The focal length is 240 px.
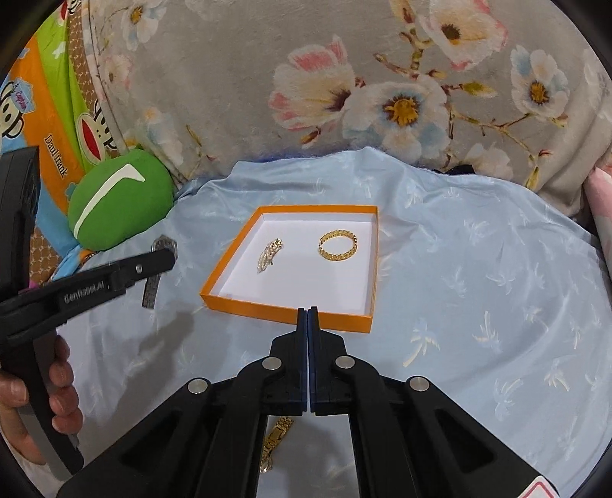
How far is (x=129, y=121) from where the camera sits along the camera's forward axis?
45.6 centimetres

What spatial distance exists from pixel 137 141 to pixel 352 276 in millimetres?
754

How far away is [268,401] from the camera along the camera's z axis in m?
0.065

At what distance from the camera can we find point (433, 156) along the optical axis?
41.8 cm

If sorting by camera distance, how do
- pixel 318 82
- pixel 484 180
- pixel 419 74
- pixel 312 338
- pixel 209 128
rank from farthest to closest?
1. pixel 209 128
2. pixel 484 180
3. pixel 318 82
4. pixel 419 74
5. pixel 312 338

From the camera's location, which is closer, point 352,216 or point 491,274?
point 491,274

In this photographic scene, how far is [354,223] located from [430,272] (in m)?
0.151

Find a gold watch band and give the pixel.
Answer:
(276, 440)

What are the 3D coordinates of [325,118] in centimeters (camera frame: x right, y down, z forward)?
(3.5, -27.5, 41.2)

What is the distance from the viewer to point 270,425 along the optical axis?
172mm

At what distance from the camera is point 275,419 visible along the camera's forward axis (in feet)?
0.580

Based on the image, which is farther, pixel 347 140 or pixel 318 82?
pixel 347 140

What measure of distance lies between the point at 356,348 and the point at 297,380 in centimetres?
16.8

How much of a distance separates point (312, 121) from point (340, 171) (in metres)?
0.123

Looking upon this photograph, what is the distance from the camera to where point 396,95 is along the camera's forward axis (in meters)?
0.332

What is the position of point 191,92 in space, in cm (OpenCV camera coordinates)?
(-26.0, -36.9, 38.6)

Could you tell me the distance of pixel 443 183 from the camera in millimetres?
386

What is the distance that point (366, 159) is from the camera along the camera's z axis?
0.419 metres
